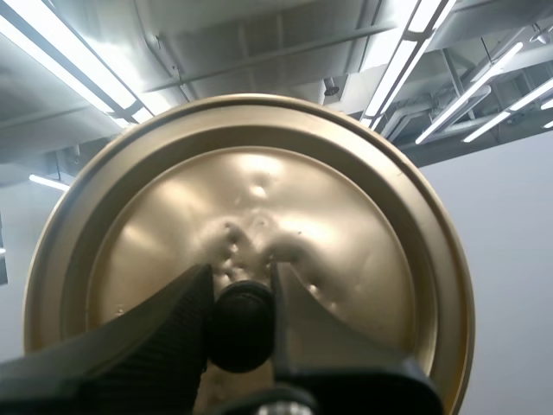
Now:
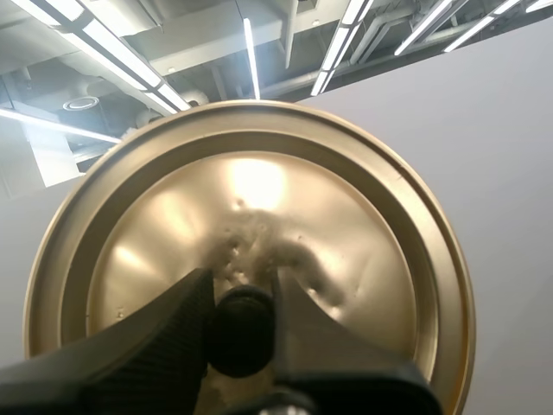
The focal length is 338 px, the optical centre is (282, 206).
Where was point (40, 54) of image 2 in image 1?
[92, 134]
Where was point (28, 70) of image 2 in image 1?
[79, 147]
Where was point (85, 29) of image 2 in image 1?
[133, 115]
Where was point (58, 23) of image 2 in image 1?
[112, 111]
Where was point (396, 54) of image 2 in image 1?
[417, 143]
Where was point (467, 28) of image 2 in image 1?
[484, 122]
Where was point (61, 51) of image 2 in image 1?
[110, 132]
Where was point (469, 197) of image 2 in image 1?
[506, 297]
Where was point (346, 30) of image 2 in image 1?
[369, 121]
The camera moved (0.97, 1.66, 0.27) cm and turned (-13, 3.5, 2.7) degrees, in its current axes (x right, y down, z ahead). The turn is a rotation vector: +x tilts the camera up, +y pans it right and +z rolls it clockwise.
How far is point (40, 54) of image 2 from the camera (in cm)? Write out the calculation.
Same point in image 1: (92, 134)
Lens distortion: small
Corrected for the turn = (92, 134) rotated by (13, -3.5, -2.7) degrees = (42, 54)
Shift in x = 42 - 40 = 2 px, too small to triangulate
Depth ~ 236.3 cm
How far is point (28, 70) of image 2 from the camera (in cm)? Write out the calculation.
Same point in image 1: (79, 147)
Lens distortion: small
Corrected for the turn = (79, 147) rotated by (13, -3.5, -2.7) degrees = (30, 70)
Shift in x = 30 - 28 = 2 px, too small to triangulate
Depth ~ 277.4 cm
